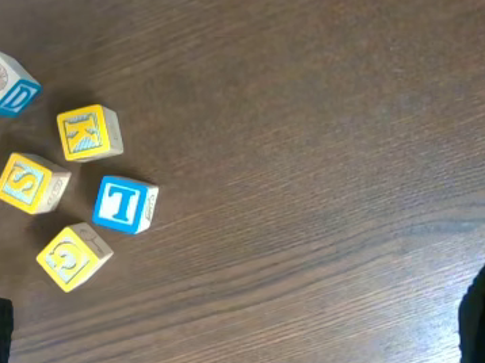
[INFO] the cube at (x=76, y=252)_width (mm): 36
